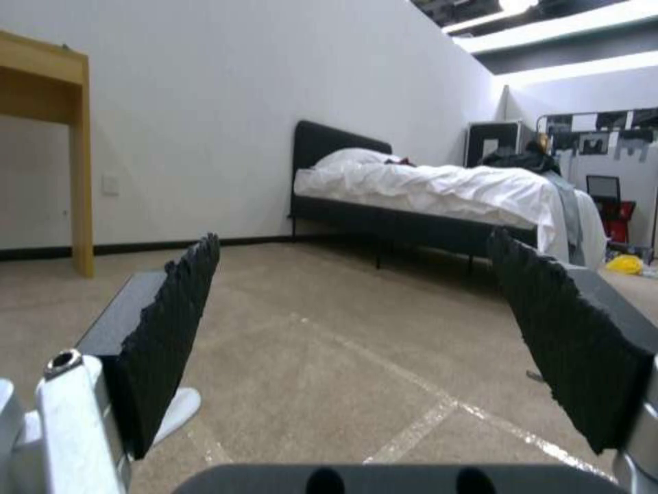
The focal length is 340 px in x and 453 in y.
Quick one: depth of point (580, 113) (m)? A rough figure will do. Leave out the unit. 4.99
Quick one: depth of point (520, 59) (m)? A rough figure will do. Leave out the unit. 6.02
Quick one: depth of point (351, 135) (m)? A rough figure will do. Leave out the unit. 3.45
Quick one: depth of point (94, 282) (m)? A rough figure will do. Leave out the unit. 1.57
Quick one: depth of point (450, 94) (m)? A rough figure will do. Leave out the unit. 4.92
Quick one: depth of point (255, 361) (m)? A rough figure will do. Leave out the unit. 1.04
